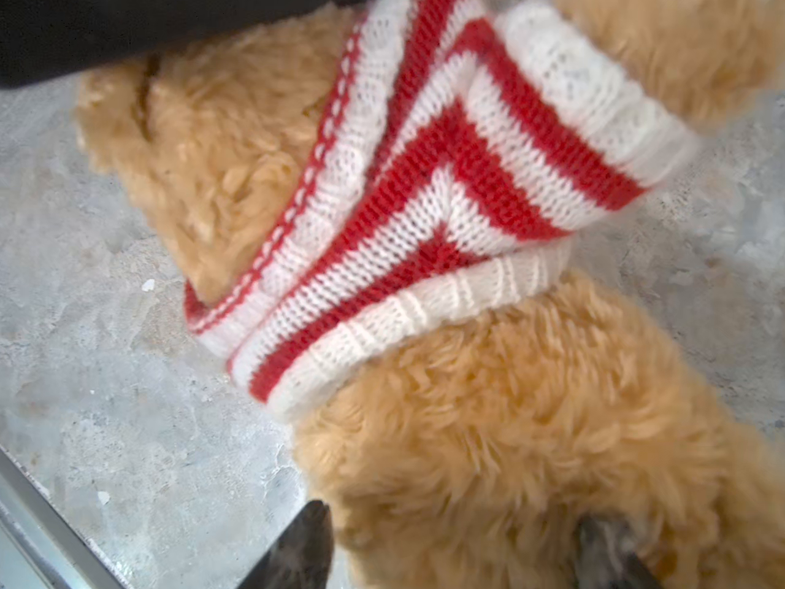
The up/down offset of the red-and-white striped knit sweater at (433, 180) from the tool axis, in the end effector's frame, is 2.7 inches up.
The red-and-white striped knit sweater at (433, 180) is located 2.8 inches from the end effector's fingertips.
